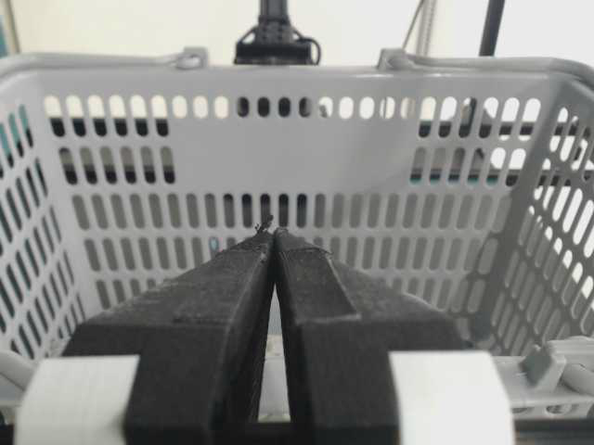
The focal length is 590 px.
Find the depth of the point at <221, 54>. I need it in inches.
=> The z-distance from the camera to the point at <221, 54> is 44.6 in.
The point at <365, 27> — depth? I need it in inches.
=> The camera is separated from the point at <365, 27> by 43.7 in.
Say the depth of the point at <139, 31>. I need it in inches.
=> The point at <139, 31> sits 43.9 in from the camera.
Estimate, in the real 3D scene, the distance from the point at <221, 54> to the point at <139, 31>. I need it in inches.
=> The segment joining the point at <221, 54> and the point at <139, 31> has a length of 6.2 in.
Does the point at <445, 48> sit beyond the 30 in mark from the camera?
=> Yes
What distance is the point at <524, 48> from the camera at? I need it in inches.
=> The point at <524, 48> lies at roughly 45.8 in from the camera.
Less than 70 in from the camera: is that where the point at <427, 25> is?
=> Yes
Next, the distance between the point at <524, 48> and the point at <427, 25>. I need it in inches.
=> The actual distance between the point at <524, 48> and the point at <427, 25> is close to 8.4 in.
